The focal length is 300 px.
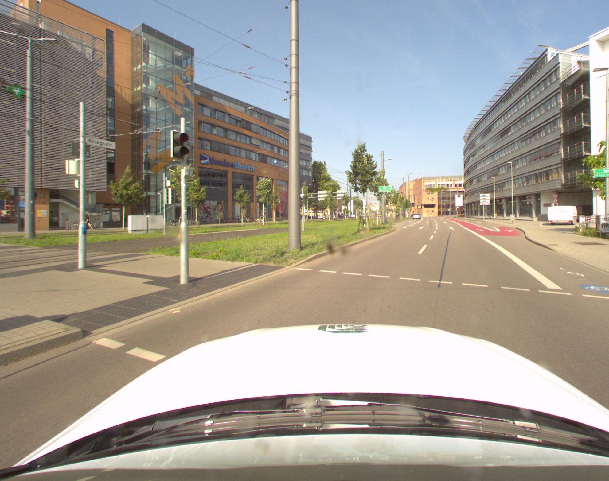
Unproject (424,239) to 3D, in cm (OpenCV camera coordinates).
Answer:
(668, -4, 1577)

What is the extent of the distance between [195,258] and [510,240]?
51.4 feet

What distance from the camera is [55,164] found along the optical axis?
36151mm

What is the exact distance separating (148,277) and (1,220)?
125 feet

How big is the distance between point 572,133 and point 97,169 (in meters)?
64.3

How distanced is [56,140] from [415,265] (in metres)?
46.7

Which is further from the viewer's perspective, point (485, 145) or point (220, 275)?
point (485, 145)

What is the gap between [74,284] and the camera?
22.1 ft

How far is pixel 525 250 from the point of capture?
36.6ft

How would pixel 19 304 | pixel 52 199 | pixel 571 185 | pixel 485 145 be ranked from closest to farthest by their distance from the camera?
1. pixel 19 304
2. pixel 571 185
3. pixel 52 199
4. pixel 485 145

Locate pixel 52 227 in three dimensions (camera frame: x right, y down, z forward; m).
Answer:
(-28.95, -1.66, 38.42)

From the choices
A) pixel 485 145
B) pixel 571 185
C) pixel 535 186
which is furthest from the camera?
pixel 485 145

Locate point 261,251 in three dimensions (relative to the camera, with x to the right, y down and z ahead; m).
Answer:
(-1.47, 0.36, 11.11)

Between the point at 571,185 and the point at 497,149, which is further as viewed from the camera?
the point at 497,149

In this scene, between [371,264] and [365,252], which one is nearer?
[371,264]

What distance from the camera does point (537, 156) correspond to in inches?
1582

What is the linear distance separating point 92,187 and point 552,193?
208 ft

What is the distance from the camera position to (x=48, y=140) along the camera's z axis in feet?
118

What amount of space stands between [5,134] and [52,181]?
701 cm

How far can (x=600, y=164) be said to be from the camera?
15151mm

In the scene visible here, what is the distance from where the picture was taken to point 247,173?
65.8 m

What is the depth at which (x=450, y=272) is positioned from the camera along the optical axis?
23.9ft

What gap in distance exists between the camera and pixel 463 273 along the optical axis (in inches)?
281
